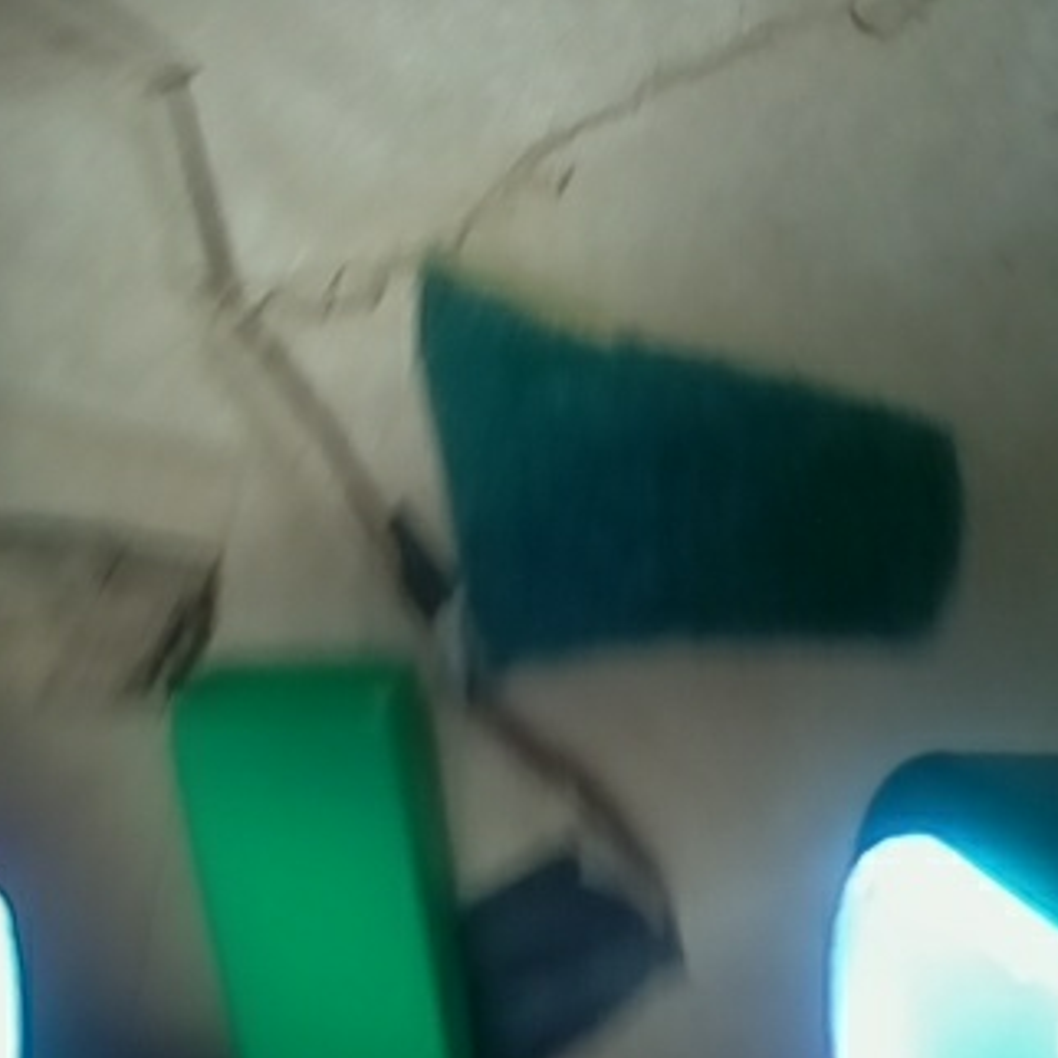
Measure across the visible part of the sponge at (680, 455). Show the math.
Real size ≈ 4.8 cm
Edge pixels: (446, 473), (947, 435)
Size in the image = √((947 - 446)² + (473 - 435)²) = 502 px
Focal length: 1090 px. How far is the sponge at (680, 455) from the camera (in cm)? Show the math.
Depth = focal length × real size / size in the image = 1090 × 4.8 / 502 = 10.4 cm
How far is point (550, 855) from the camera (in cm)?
14.3
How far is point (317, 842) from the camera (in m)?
0.129
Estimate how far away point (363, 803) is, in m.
0.128
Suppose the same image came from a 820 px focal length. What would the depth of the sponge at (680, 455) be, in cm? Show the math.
Depth = focal length × real size / size in the image = 820 × 4.8 / 502 = 7.8 cm
